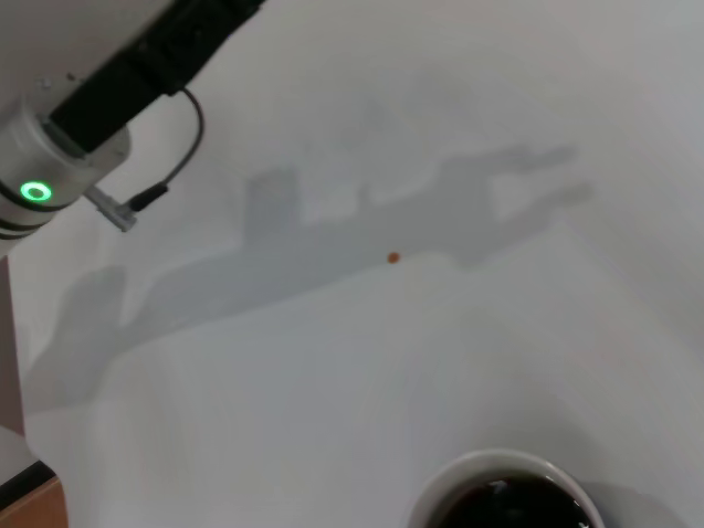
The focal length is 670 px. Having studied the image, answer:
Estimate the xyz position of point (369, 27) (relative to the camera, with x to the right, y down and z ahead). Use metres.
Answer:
(0.015, -0.206, 0.585)

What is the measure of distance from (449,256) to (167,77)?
21.6 cm

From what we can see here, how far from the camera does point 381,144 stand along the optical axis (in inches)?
19.86

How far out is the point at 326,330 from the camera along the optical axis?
1.430 feet

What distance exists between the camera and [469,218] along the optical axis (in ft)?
1.442

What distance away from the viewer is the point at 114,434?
463 mm

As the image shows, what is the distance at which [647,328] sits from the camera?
35.9cm

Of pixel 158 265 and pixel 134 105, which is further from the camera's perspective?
pixel 158 265

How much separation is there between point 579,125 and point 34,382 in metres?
0.436

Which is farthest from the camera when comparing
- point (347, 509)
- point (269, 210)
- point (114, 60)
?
point (269, 210)

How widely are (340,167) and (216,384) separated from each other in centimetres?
18.5

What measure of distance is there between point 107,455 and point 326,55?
36.6 cm

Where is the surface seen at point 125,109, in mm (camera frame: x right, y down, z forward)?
(-101, -69, 304)

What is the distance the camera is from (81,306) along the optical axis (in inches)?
21.21

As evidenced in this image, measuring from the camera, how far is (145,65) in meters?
0.285

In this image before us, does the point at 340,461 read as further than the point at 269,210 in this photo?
No

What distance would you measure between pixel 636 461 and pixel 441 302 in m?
0.139

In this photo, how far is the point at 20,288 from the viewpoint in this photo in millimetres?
581

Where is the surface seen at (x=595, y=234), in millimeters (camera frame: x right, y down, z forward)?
(144, -17, 398)

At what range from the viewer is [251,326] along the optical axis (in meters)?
0.462

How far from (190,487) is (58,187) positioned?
204 mm

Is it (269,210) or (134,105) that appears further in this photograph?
(269,210)

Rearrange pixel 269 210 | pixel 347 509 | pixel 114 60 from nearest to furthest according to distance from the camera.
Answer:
pixel 114 60 < pixel 347 509 < pixel 269 210
